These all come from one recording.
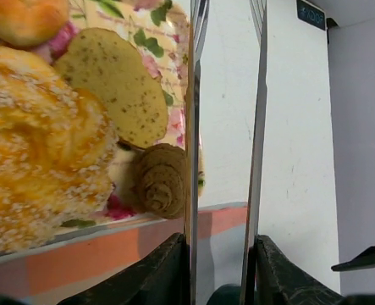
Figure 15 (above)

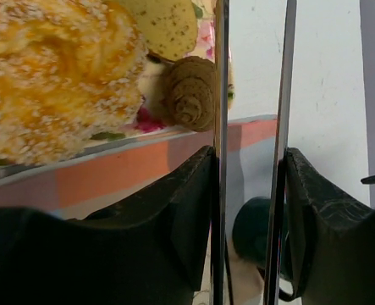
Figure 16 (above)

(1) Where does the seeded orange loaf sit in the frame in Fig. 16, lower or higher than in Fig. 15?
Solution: Higher
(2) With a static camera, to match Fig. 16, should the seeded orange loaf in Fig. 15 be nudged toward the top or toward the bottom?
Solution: Toward the top
